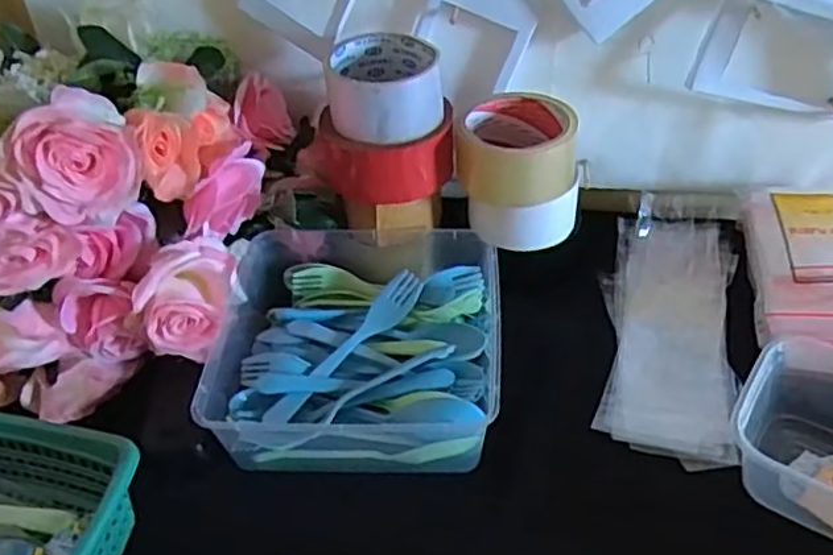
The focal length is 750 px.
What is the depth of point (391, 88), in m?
0.554
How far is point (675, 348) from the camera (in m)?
0.570
